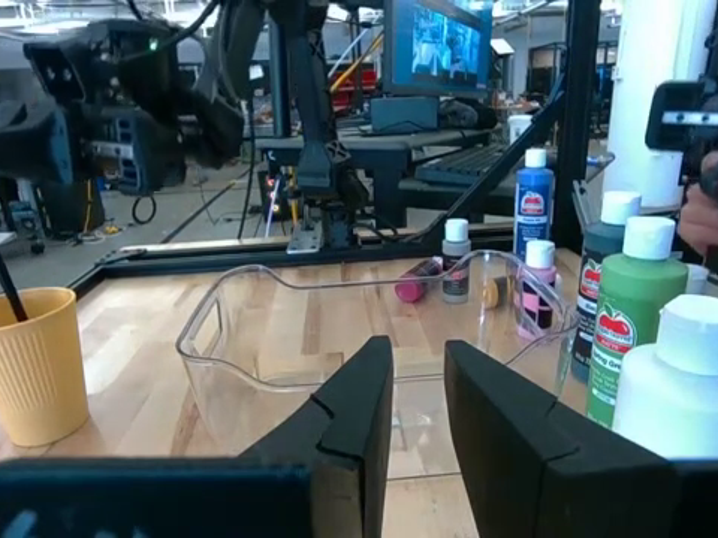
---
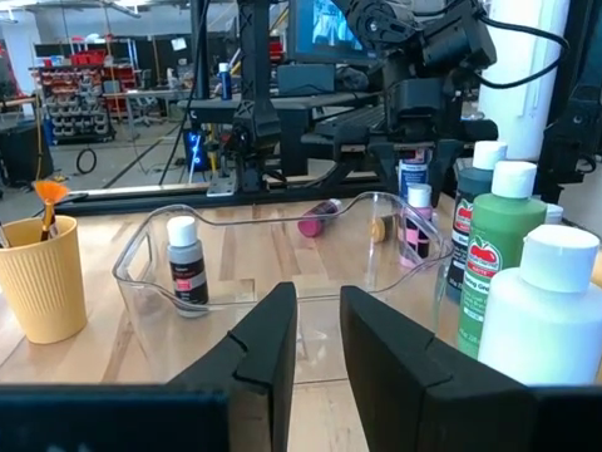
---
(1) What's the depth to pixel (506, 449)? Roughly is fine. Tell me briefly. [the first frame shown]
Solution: Pixel (506, 449) has a depth from the camera of 7 cm.
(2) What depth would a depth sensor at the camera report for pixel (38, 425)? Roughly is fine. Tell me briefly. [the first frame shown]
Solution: Pixel (38, 425) has a depth from the camera of 36 cm.
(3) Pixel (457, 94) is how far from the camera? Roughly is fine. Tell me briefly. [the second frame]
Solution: In camera coordinates, pixel (457, 94) has a depth of 45 cm.
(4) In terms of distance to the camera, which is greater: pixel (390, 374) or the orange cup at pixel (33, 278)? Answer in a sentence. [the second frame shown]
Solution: Between pixel (390, 374) and the orange cup at pixel (33, 278), the greater distance from the camera belongs to the orange cup at pixel (33, 278).
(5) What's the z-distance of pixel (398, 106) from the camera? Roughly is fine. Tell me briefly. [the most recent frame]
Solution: From the lens, pixel (398, 106) is about 44 cm away.
